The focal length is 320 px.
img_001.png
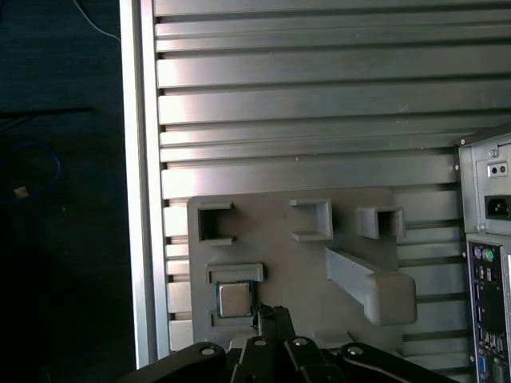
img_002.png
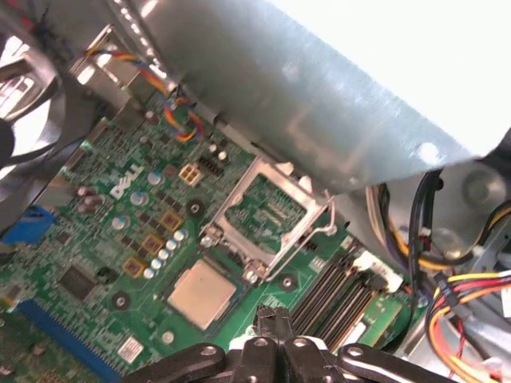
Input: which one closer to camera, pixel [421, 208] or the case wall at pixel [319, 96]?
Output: The case wall at pixel [319, 96]
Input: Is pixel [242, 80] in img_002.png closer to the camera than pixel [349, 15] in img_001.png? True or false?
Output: True
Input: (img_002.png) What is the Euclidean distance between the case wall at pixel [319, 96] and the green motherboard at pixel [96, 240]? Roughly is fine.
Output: Roughly 17 cm
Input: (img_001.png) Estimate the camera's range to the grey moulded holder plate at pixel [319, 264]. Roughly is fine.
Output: Roughly 33 cm
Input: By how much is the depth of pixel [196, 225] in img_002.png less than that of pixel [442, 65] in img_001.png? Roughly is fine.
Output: 14 cm
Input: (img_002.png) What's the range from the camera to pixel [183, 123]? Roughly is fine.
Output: Roughly 21 cm
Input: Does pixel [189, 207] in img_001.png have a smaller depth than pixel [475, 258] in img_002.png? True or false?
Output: False
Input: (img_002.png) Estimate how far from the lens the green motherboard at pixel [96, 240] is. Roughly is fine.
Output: Roughly 20 cm
